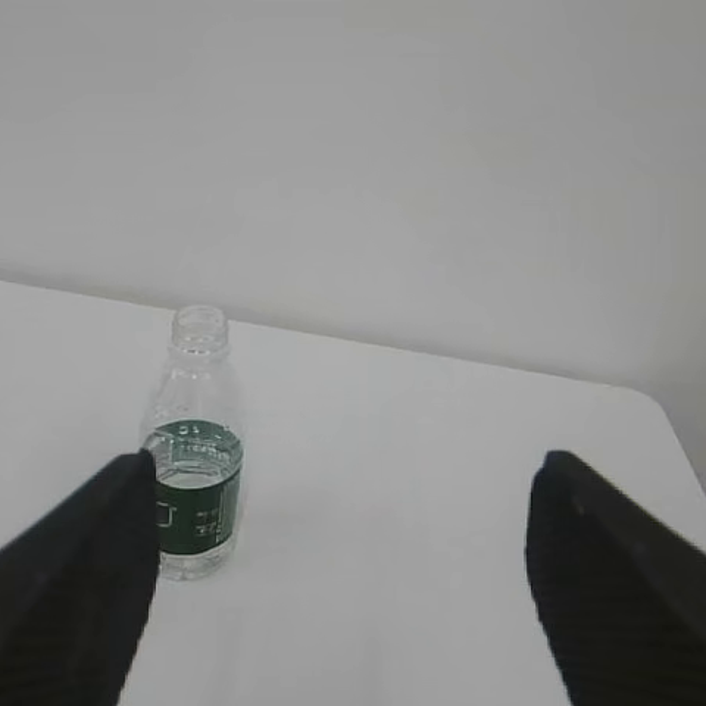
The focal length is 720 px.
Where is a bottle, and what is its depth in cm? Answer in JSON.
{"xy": [191, 434], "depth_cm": 39.4}
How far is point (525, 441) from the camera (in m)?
0.61
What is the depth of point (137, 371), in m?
0.61
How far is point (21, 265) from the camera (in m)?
0.71
